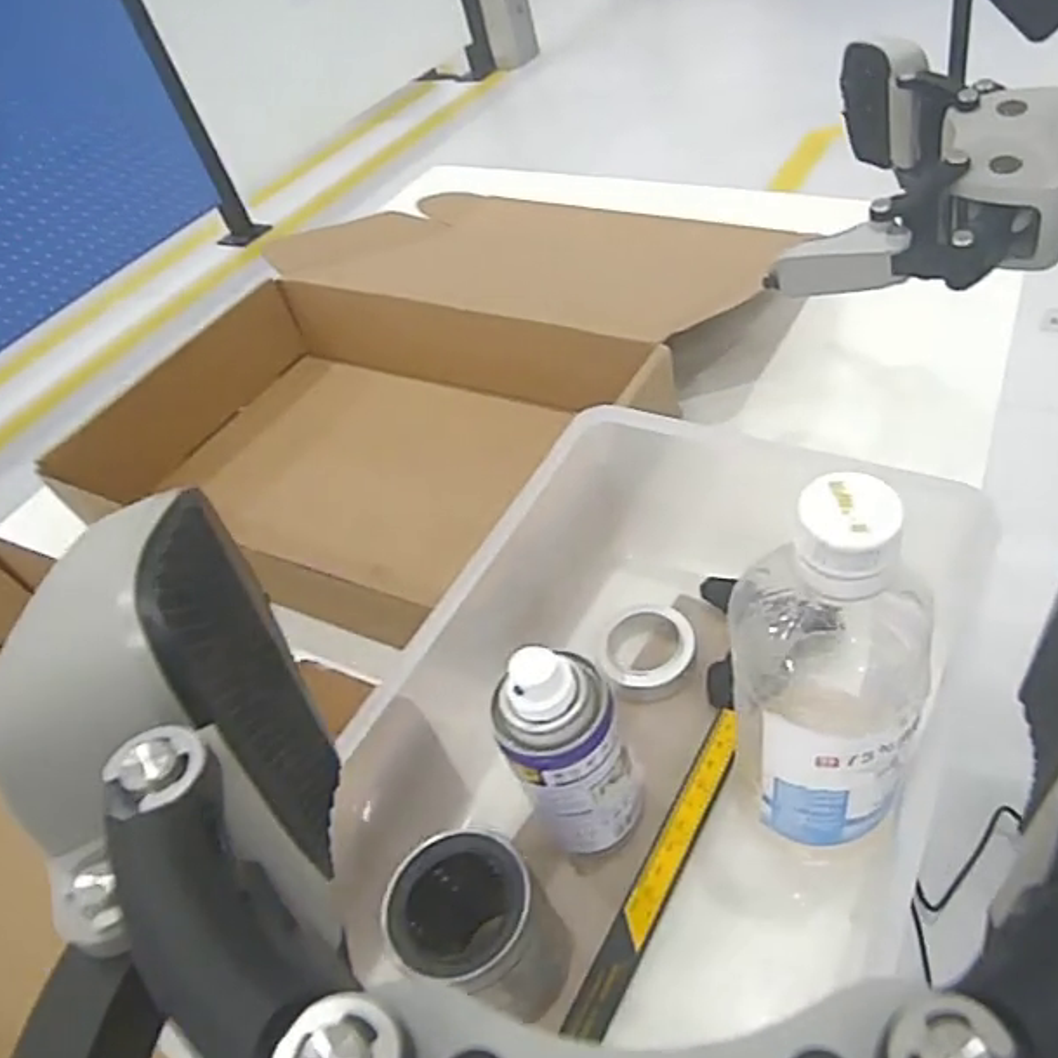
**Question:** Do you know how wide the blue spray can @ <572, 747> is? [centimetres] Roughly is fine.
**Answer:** approximately 4cm

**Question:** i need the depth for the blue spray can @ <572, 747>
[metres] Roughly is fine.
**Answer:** approximately 0.29m

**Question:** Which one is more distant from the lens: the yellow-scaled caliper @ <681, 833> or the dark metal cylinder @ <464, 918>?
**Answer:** the yellow-scaled caliper

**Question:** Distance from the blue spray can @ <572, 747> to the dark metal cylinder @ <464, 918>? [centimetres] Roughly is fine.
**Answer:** approximately 7cm

